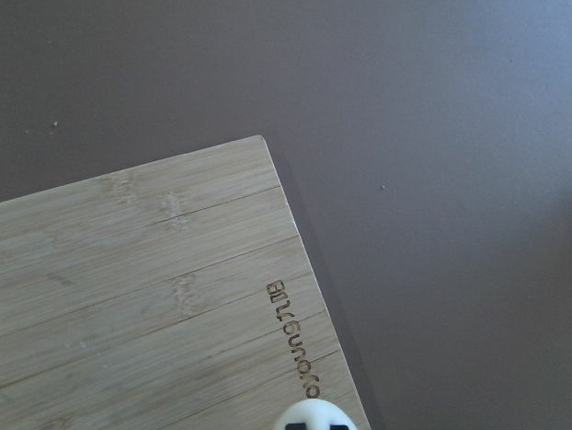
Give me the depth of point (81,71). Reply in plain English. In this image, the depth of point (81,71) is roughly 0.253 m.
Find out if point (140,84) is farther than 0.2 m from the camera yes
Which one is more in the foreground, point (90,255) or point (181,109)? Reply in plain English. In the depth comparison of point (90,255) and point (181,109), the closer one is point (90,255).
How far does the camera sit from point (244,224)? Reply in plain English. Along the camera's viewing axis, point (244,224) is 0.247 m out.
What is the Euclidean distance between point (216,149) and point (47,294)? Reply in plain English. From point (216,149) to point (47,294) it is 0.118 m.
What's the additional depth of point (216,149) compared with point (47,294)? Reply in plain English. Along the optical axis, point (216,149) is offset behind point (47,294) by 0.039 m.
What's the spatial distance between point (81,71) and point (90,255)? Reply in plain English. Measured in 3D, the distance from point (81,71) to point (90,255) is 0.111 m.
